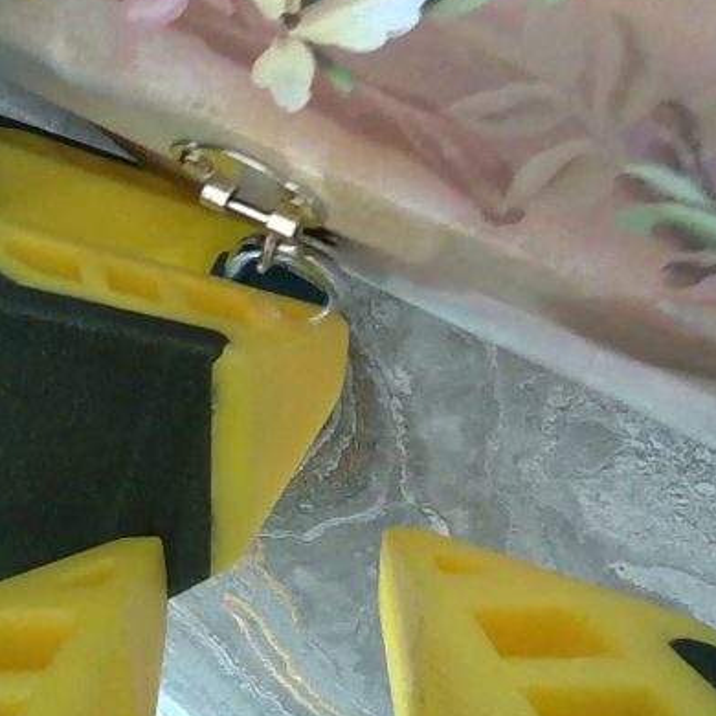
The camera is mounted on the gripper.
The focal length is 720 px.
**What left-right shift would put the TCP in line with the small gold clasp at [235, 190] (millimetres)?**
5 mm to the left

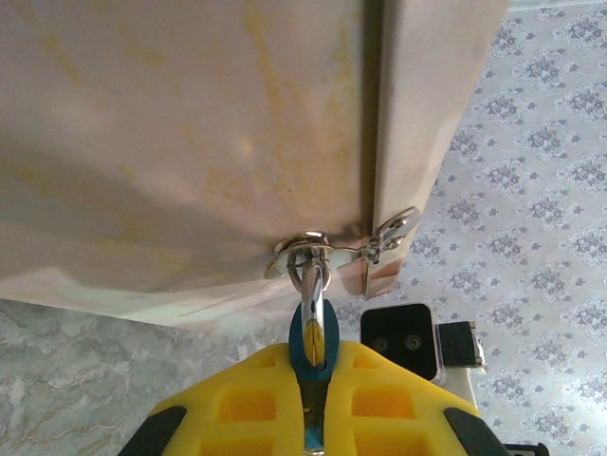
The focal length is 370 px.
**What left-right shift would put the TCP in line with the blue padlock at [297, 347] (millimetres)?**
4 mm to the left

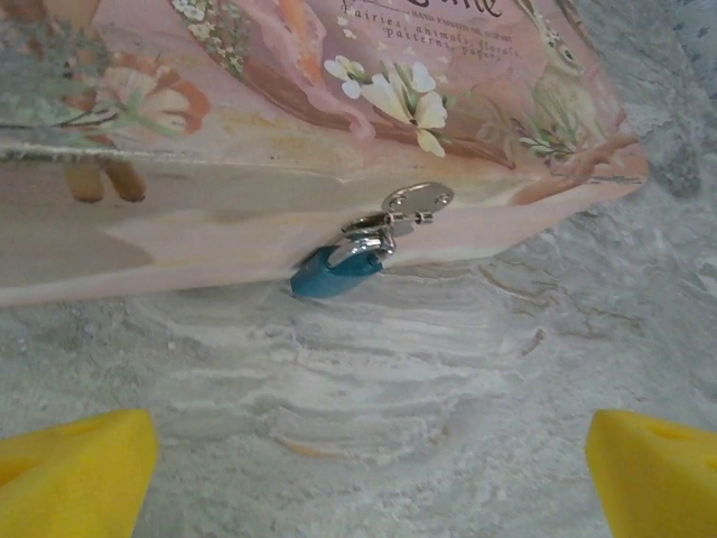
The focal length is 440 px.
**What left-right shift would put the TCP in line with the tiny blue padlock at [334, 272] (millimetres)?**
12 mm to the left

